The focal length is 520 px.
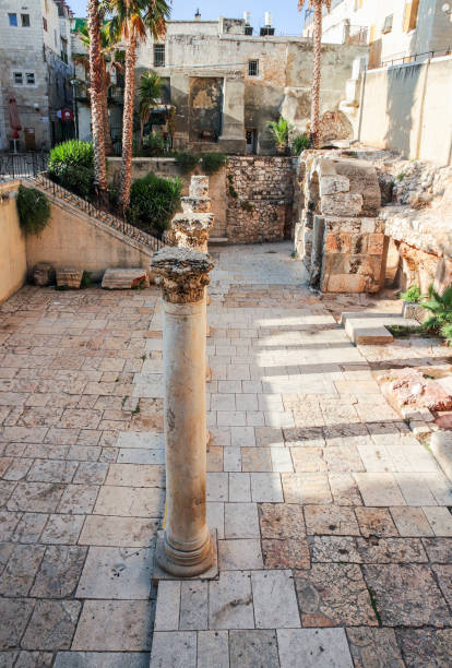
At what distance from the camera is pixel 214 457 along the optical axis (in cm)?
647

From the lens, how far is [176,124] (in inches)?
958

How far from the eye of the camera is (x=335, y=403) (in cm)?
788

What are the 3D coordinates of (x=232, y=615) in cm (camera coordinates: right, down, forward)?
(5, 233, 429)

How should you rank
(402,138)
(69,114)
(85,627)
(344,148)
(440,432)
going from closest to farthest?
(85,627), (440,432), (402,138), (344,148), (69,114)

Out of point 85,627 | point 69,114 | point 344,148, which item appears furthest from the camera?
point 69,114

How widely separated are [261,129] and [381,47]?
22.1 ft

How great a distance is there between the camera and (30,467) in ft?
20.4

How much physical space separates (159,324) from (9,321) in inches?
128

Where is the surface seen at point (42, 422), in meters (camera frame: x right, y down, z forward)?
(-2.57, 1.24, 7.23)

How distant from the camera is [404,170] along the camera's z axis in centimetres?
1391

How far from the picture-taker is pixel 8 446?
663cm

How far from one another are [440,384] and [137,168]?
16.2 meters

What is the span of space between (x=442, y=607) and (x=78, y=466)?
415cm

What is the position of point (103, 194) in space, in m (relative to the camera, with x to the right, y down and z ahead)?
(-3.81, -4.32, 16.06)

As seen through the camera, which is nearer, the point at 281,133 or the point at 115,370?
the point at 115,370

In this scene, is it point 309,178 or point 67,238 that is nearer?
point 67,238

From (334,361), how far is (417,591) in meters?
5.13

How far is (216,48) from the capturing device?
27.4m

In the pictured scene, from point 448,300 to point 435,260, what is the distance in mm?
1627

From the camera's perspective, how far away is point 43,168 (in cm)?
1842

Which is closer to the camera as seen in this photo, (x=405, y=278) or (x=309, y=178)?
(x=405, y=278)

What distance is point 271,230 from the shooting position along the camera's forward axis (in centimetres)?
2322
